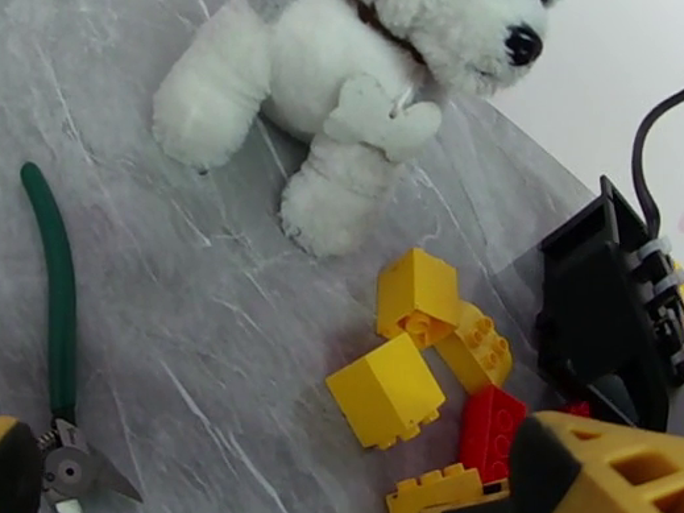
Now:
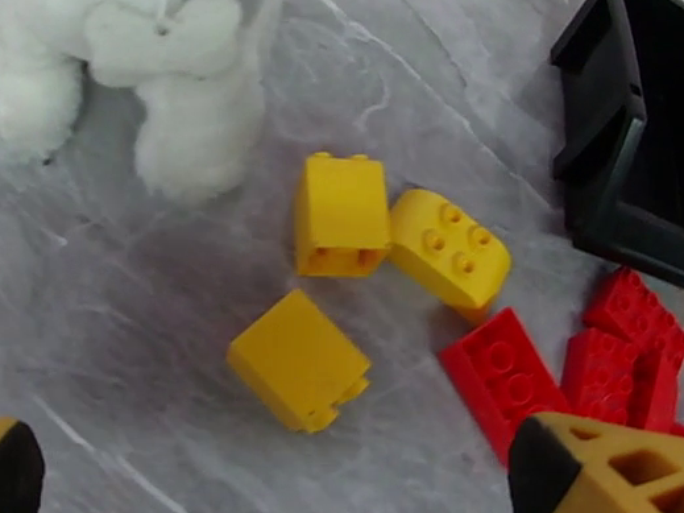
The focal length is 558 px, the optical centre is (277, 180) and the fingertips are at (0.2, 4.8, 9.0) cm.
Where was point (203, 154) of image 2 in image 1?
[347, 219]
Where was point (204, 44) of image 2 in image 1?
[408, 138]
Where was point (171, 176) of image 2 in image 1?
[318, 226]
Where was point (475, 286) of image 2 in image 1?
[493, 376]
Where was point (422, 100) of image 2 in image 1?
[459, 243]
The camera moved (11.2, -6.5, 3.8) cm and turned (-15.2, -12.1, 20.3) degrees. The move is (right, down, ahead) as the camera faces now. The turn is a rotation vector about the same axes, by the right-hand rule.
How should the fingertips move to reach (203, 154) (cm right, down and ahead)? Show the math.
Same point in image 1: (347, 219)
Lens distortion: small
With the camera's turn undone = (347, 219) rotated by (15.2, 12.1, -20.3) degrees = (456, 19)
Shift in x = 456 - 203 = 253 px
Pixels from centre = 456 - 277 = 179 px
Depth = (focal length * move right - pixels from centre * move ahead) / shift = (558 * 11.2 - 179 * 3.8) / 253 = (6249.6 - 680.2) / 253 = 5569.4 / 253 = 22.0 cm
Right of the camera = (x - centre x) * depth / focal length = (203 - 277) * 22.0 / 558 = -2.9 cm
Down from the camera = (y - centre y) * depth / focal length = (154 - 180) * 22.0 / 558 = -1.0 cm
Offset = (right, down, depth) - fingertips = (-2.9, -1.0, 22.0) - (0.2, 4.8, 9.0) = (-3.1, -5.8, 13.0) cm
Is that point where the fingertips would close? no
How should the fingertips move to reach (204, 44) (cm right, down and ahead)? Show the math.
Same point in image 1: (408, 138)
Lens distortion: small
With the camera's turn undone = (408, 138) rotated by (15.2, 12.1, -20.3) degrees = (498, -98)
Shift in x = 498 - 204 = 294 px
Pixels from centre = 498 - 277 = 221 px
Depth = (focal length * move right - pixels from centre * move ahead) / shift = (558 * 11.2 - 221 * 3.8) / 294 = (6249.6 - 839.8) / 294 = 5409.8 / 294 = 18.4 cm
Right of the camera = (x - centre x) * depth / focal length = (204 - 277) * 18.4 / 558 = -2.4 cm
Down from the camera = (y - centre y) * depth / focal length = (44 - 180) * 18.4 / 558 = -4.5 cm
Offset = (right, down, depth) - fingertips = (-2.4, -4.5, 18.4) - (0.2, 4.8, 9.0) = (-2.6, -9.3, 9.4) cm
Is that point where the fingertips would close? no
